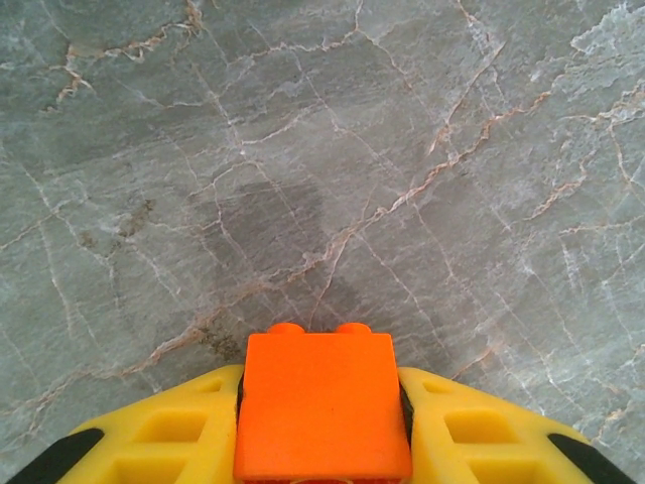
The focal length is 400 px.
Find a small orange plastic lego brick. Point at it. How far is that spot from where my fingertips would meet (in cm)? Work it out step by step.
Where the fingertips would meet: pixel (322, 389), depth: about 9.4 cm
Small orange plastic lego brick: pixel (320, 415), depth: about 7.5 cm
Forward = object depth - fingertip depth = 7.5 - 9.4 = -1.9 cm
Right of the fingertips: about -0.1 cm
Down from the fingertips: about -0.2 cm
Distance = sqrt(forward^2 + right^2 + down^2) = sqrt((-1.9)^2 + (-0.1)^2 + (-0.2)^2) = 1.9 cm
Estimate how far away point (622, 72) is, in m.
0.110
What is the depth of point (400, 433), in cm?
6.6
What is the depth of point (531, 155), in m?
0.107
